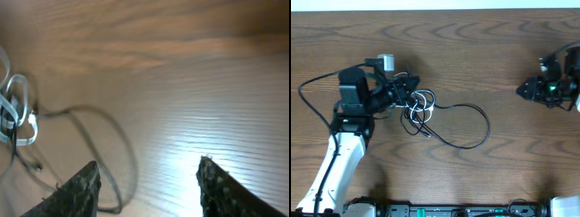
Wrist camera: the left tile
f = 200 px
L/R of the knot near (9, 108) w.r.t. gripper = left
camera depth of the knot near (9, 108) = 37.6 cm
